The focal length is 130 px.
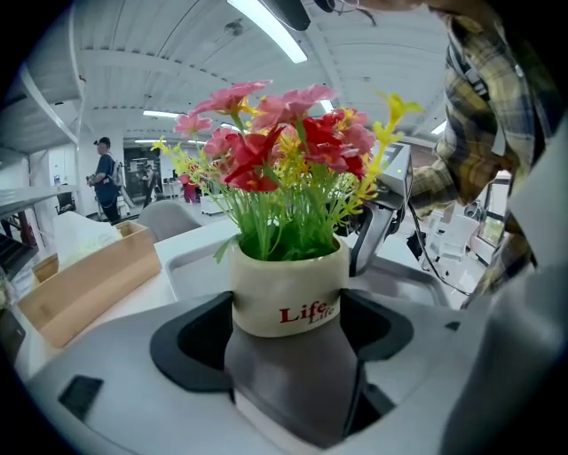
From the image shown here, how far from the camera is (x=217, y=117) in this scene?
3362mm

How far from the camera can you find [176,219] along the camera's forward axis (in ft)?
2.236

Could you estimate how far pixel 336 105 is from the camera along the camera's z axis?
8.401ft

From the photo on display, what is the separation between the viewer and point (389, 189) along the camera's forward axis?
0.141m

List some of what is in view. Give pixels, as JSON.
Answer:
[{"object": "person", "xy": [105, 179]}, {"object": "pot", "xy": [287, 288]}]

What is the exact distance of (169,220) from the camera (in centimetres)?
65.6

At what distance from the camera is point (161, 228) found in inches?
24.51

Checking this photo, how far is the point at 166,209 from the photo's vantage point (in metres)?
0.640
